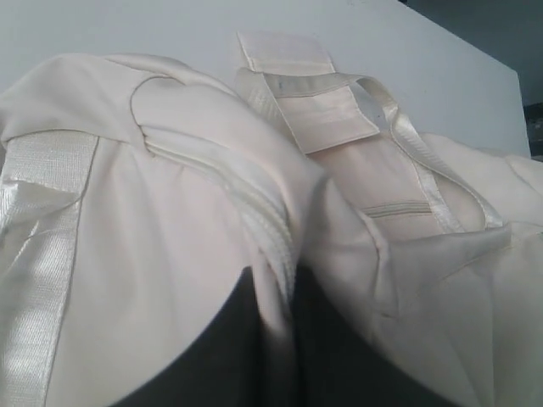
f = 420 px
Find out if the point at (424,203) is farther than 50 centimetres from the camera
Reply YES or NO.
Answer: NO
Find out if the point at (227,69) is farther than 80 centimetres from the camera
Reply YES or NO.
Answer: NO
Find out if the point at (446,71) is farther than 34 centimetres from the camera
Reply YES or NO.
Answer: YES
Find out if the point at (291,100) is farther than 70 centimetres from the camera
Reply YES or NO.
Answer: NO
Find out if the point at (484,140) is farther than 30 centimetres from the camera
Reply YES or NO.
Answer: YES
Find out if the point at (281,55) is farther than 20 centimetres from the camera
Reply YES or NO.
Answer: YES
